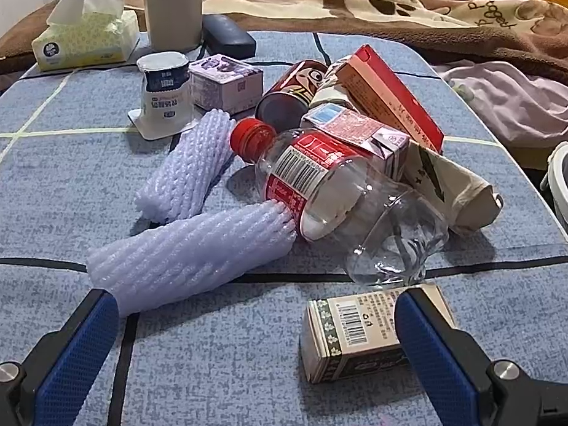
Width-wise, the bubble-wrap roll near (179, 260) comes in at 3.9 centimetres.
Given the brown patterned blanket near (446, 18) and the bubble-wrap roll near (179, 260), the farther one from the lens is the brown patterned blanket.
